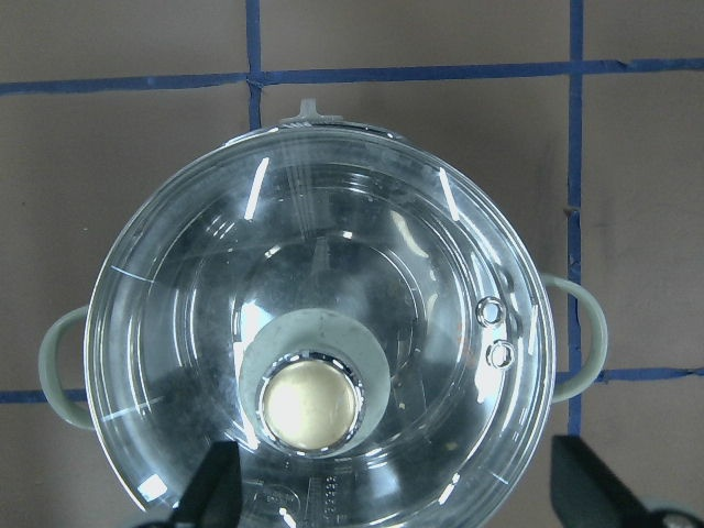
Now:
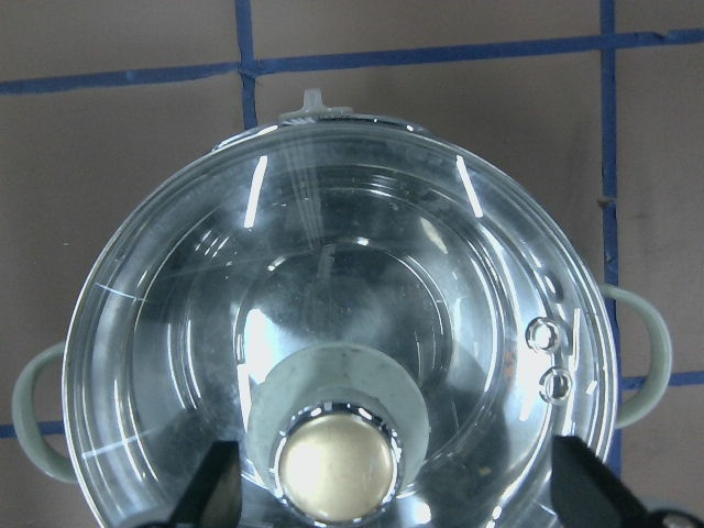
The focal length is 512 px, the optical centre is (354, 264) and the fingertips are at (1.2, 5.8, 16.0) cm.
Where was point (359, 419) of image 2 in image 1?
[331, 366]
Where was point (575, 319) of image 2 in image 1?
[523, 303]
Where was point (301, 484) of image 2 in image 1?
[279, 416]
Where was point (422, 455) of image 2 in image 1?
[384, 406]
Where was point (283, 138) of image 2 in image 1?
[282, 138]
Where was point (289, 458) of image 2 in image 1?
[271, 396]
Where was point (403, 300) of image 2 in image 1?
[383, 289]
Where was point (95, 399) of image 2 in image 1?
[110, 355]
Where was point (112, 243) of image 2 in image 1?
[133, 221]
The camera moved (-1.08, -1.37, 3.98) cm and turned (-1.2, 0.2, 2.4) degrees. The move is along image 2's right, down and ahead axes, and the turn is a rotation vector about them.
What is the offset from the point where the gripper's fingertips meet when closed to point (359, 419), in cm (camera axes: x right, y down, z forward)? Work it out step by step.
Match in image 1: (331, 366)
Lens distortion: small
Corrected for the turn = (331, 366) rotated by (1.2, -0.2, -2.4) degrees = (333, 356)
Disparity in y = 356 - 419 = -63 px
Pixels from centre = 356 - 264 = 92 px
Depth = (focal length * move down - pixels from centre * move ahead) / disparity = (512 * (-1.37) - 92 * 3.98) / (-63) = (-701.44 - 366.16) / (-63) = -1067.6 / (-63) = 16.9 cm
Right of the camera = (x - centre x) * depth / focal length = (359 - 354) * 16.9 / 512 = 0.2 cm
Down from the camera = (y - centre y) * depth / focal length = (419 - 264) * 16.9 / 512 = 5.1 cm
Offset = (right, down, depth) - fingertips = (0.2, 5.1, 16.9) - (1.2, 5.8, 16.0) = (-1.0, -0.7, 0.9) cm
Between the fingers? maybe
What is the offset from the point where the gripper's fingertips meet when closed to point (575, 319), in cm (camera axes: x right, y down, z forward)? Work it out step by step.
Match in image 1: (523, 303)
Lens distortion: small
Corrected for the turn = (523, 303) rotated by (1.2, -0.2, -2.4) degrees = (522, 285)
Disparity in x = 522 - 575 = -53 px
Pixels from centre = 522 - 354 = 168 px
Depth = (focal length * move right - pixels from centre * move ahead) / disparity = (512 * (-1.08) - 168 * 3.98) / (-53) = (-552.96 - 668.64) / (-53) = -1221.6 / (-53) = 23.0 cm
Right of the camera = (x - centre x) * depth / focal length = (575 - 354) * 23.0 / 512 = 9.9 cm
Down from the camera = (y - centre y) * depth / focal length = (319 - 264) * 23.0 / 512 = 2.5 cm
Offset = (right, down, depth) - fingertips = (9.9, 2.5, 23.0) - (1.2, 5.8, 16.0) = (8.7, -3.3, 7.0) cm
Between the fingers? no
